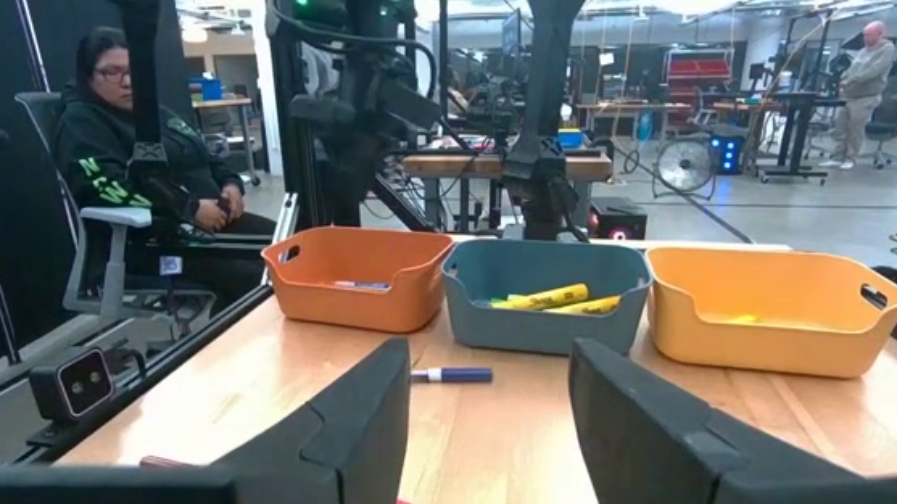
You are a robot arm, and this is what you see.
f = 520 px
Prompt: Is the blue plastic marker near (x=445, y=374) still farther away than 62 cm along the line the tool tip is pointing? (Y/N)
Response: N.

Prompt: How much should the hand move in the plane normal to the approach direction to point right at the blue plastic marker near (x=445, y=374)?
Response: 0.9 cm left, 18.7 cm down.

